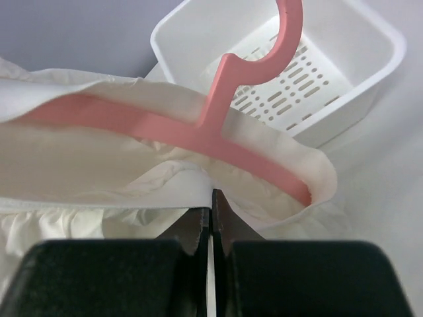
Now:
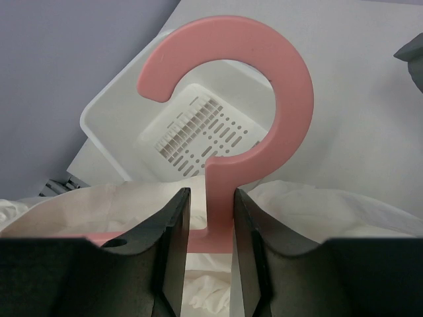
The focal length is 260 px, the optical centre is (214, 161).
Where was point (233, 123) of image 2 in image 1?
[314, 69]
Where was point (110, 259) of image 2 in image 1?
on the gripper
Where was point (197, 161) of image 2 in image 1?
[261, 105]
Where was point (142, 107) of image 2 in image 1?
[217, 34]
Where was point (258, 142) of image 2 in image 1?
[337, 98]
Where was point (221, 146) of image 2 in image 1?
[292, 94]
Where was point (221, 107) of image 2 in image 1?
[305, 48]
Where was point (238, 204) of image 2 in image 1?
on the gripper
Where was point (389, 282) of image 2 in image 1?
on the gripper
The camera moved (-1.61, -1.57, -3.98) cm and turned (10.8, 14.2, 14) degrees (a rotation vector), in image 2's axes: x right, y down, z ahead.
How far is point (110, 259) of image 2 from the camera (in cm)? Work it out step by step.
Same point in image 1: it moves with the camera, so can't triangulate
Depth by eye ≈ 4.3 cm
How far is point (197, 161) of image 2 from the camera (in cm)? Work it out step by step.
Same point in image 1: (261, 105)
Lens distortion: small
Corrected for the turn = (261, 105) rotated by (-10.8, -14.2, -14) degrees = (188, 153)
Shift in x = 188 - 197 = -9 px, too small to triangulate
Depth by eye ≈ 56.3 cm
